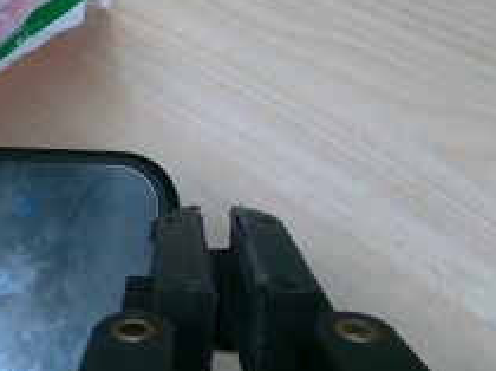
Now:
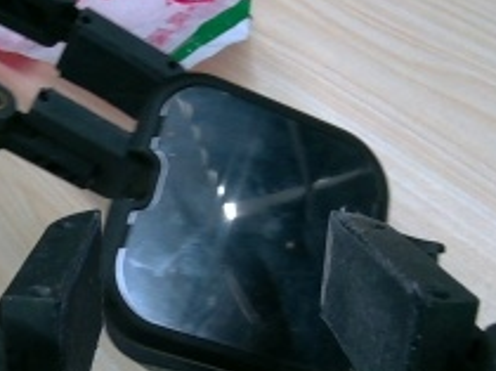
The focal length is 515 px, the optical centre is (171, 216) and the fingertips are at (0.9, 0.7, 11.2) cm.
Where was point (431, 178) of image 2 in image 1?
[304, 158]
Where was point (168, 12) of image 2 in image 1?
[2, 0]
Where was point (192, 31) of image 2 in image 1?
[23, 20]
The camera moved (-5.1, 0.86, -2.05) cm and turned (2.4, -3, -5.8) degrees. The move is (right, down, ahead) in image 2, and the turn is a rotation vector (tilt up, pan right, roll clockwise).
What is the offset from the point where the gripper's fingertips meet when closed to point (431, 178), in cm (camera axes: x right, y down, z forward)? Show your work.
In image 1: (304, 158)
Lens distortion: small
Corrected for the turn = (304, 158) rotated by (-2.4, 3, 5.8) degrees = (337, 194)
Parallax in x = 337 − 431 = -94 px
Pixels from centre = 337 − 171 = 166 px
Depth = (focal length × move right − pixels from centre × move ahead) / parallax = (515 × (-5.1) − 166 × (-2.05)) / (-94) = (-2626.5 − (-340.3)) / (-94) = -2286.2 / (-94) = 24.3 cm
Right of the camera = (x − centre x) × depth / focal length = (431 − 171) × 24.3 / 515 = 12.3 cm
Down from the camera = (y − centre y) × depth / focal length = (178 − 216) × 24.3 / 515 = -1.8 cm
From the fingertips = (right, down, depth) − fingertips = (12.3, -1.8, 24.3) − (0.9, 0.7, 11.2) = (11.4, -2.5, 13.1) cm
Would closing now pinch that exact spot? no
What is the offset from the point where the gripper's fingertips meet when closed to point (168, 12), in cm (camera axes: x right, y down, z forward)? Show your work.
In image 1: (2, 0)
Lens distortion: small
Corrected for the turn = (2, 0) rotated by (-2.4, 3, 5.8) degrees = (55, 14)
Parallax in x = 55 − 168 = -113 px
Pixels from centre = 55 − 171 = -116 px
Depth = (focal length × move right − pixels from centre × move ahead) / parallax = (515 × (-5.1) − (-116) × (-2.05)) / (-113) = (-2626.5 − 237.8) / (-113) = -2864.3 / (-113) = 25.3 cm
Right of the camera = (x − centre x) × depth / focal length = (168 − 171) × 25.3 / 515 = -0.1 cm
Down from the camera = (y − centre y) × depth / focal length = (12 − 216) × 25.3 / 515 = -10.0 cm
From the fingertips = (right, down, depth) − fingertips = (-0.1, -10.0, 25.3) − (0.9, 0.7, 11.2) = (-1.0, -10.7, 14.1) cm
Would closing now pinch that exact spot? no
